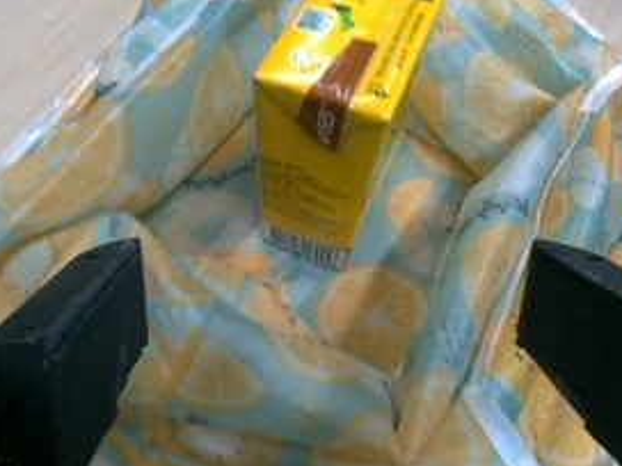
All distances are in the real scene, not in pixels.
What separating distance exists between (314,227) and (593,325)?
0.126 meters

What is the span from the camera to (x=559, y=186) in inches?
7.77

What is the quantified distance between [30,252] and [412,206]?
164 millimetres

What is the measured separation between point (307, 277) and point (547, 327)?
0.138 meters

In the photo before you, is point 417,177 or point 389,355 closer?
point 389,355

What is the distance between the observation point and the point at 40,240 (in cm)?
15.8

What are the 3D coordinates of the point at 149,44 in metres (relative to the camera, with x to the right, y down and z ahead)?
(-0.070, -0.082, 0.212)

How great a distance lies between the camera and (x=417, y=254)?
0.231m

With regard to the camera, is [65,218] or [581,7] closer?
[65,218]

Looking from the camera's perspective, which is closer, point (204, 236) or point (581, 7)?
point (204, 236)

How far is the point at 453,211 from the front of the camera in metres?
0.241

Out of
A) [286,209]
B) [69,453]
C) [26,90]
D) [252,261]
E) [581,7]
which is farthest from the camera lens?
[581,7]

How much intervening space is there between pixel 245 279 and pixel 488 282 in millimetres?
82

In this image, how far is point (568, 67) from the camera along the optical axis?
22.3cm

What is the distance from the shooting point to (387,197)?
0.243 metres

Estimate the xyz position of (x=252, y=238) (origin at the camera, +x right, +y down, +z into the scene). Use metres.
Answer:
(-0.027, 0.003, 0.230)

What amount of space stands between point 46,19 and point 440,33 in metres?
0.230

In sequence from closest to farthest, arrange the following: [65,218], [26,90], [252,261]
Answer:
[65,218] → [252,261] → [26,90]

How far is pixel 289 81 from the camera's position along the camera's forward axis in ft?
0.444

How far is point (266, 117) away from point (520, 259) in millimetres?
99

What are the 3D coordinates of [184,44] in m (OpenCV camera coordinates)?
(-0.046, -0.068, 0.177)

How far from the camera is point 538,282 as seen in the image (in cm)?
9.5

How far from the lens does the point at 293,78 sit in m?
0.136
